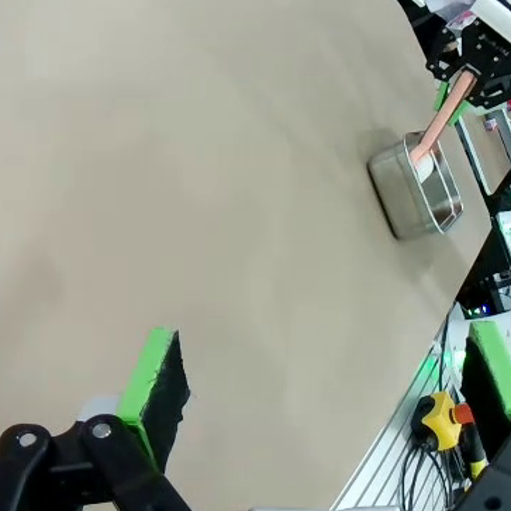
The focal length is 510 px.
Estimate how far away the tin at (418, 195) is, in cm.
57.7
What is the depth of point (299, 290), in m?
0.392
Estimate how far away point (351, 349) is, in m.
0.428
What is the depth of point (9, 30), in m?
0.236
